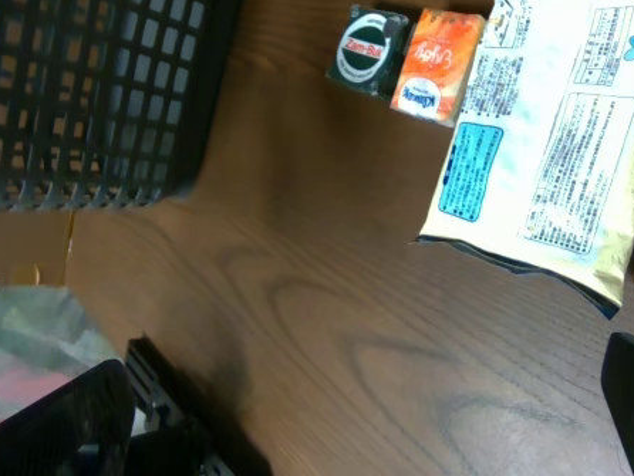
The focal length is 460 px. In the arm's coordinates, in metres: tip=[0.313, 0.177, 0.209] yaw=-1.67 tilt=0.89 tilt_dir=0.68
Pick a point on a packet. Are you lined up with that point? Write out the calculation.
Packet: pixel (593, 23)
Spot straight below the gripper: (611, 329)
Error right in the picture ≈ 0.013 m (measured parallel to the ground, though from here the point appears left of the landing spot)
Error up in the picture ≈ 0.161 m
Picture right, in the arm's axes = (cos(yaw), sin(yaw)) = (cos(-1.67), sin(-1.67)) = (-0.099, -0.995)
Picture up, in the arm's axes = (-sin(yaw), cos(yaw)) = (0.995, -0.099)
Move = error right * picture right + error up * picture up = 0.013 * (-0.099, -0.995) + 0.161 * (0.995, -0.099) = (0.159, -0.029) m
New position = tip + move = (0.313, 0.177) + (0.159, -0.029) = (0.472, 0.148) m
Distance to move = sqrt(0.159^2 + (-0.029)^2) = 0.162 m
Lined up (within 0.02 m)? 0.162 >= 0.02, so no
